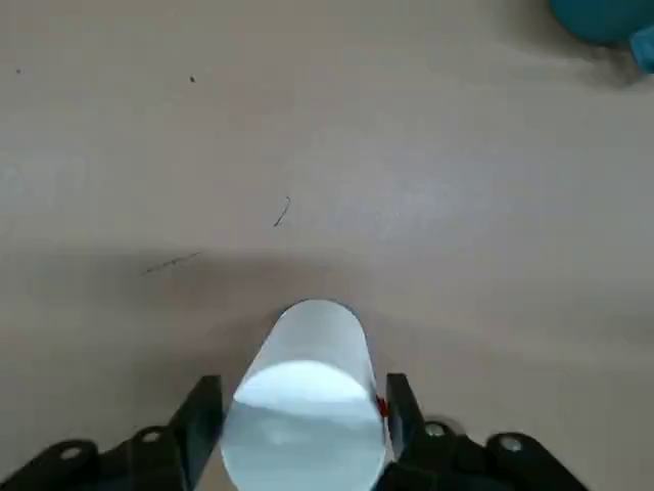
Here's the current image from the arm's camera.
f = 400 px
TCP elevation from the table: 0.08 m
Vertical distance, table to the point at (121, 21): 0.00 m
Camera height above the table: 0.24 m
